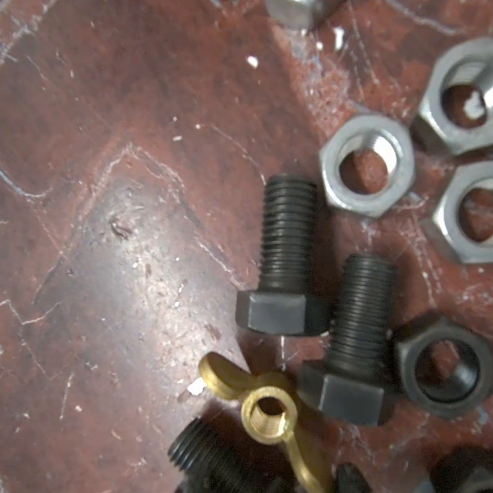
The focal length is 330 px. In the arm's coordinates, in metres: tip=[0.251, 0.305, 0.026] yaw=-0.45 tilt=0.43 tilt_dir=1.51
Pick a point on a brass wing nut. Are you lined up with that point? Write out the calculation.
Brass wing nut: pixel (269, 410)
Where the gripper would land: (274, 445)
Error right in the picture ~ -0.002 m
Error up in the picture ~ 0.013 m
Picture right, in the arm's axes = (cos(yaw), sin(yaw)) = (cos(-0.45), sin(-0.45)) = (0.900, -0.435)
Picture up, in the arm's axes = (-sin(yaw), cos(yaw)) = (0.435, 0.900)
Move = error right * picture right + error up * picture up = -0.002 * (0.900, -0.435) + 0.013 * (0.435, 0.900) = (0.004, 0.013) m
Goal = tip + move = (0.251, 0.305) + (0.004, 0.013) = (0.255, 0.318) m
Length of the move = sqrt(0.004**2 + 0.013**2) = 0.014 m
Lined up (within 0.02 m)? 0.014 < 0.02, so yes
